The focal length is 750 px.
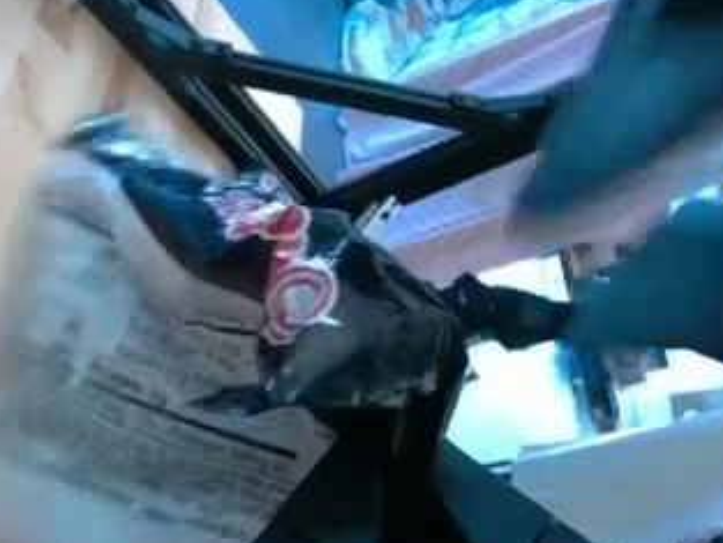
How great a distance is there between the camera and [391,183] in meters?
0.750

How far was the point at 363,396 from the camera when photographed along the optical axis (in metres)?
0.091

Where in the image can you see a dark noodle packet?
(181, 350)

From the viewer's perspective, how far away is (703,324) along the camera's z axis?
16.1 centimetres

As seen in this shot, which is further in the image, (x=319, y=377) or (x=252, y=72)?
(x=252, y=72)

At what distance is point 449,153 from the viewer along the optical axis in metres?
0.738

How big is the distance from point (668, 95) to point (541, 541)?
0.336 feet

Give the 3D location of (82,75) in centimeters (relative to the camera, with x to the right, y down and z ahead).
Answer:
(-21.4, -14.9, 57.1)

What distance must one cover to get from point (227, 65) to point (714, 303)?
543 mm

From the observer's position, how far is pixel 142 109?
25.03 inches

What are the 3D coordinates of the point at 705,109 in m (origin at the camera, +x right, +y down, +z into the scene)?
(0.063, -0.029, 0.143)

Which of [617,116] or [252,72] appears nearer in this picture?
[617,116]

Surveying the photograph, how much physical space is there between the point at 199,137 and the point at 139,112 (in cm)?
8.4

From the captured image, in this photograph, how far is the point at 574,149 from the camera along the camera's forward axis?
143 mm

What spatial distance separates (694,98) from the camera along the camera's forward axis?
0.466 ft

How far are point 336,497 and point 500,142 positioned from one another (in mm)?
680

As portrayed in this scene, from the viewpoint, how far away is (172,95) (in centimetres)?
66.8
